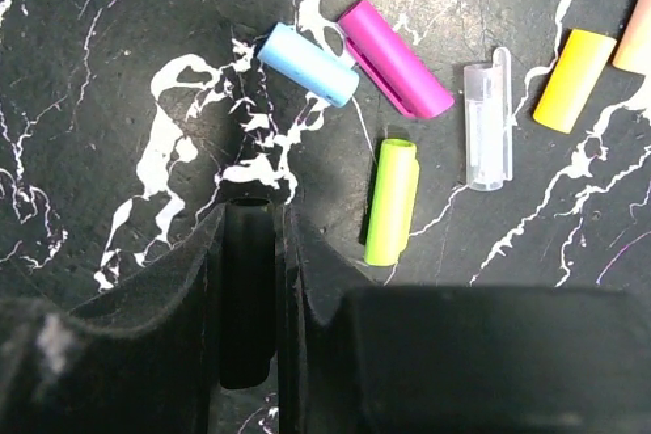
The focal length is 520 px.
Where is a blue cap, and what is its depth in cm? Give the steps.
Pixel: (290, 53)
Edge pixels: (268, 39), (354, 91)
Apparent size = sqrt((354 - 268)^2 + (91 - 39)^2) = 100 px
Real size: about 3.0 cm
Distance from the camera = focal length * real size / apparent size = 520 * 3.0 / 100 = 15.6 cm
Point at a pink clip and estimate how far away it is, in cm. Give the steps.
Pixel: (380, 51)
Edge pixels: (345, 12), (437, 116)
Apparent size = sqrt((437 - 345)^2 + (116 - 12)^2) = 139 px
Real size: about 4.2 cm
Distance from the camera = focal length * real size / apparent size = 520 * 4.2 / 139 = 15.7 cm
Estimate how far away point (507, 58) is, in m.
0.157
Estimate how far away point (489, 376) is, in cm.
3.1
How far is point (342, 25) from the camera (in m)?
0.152
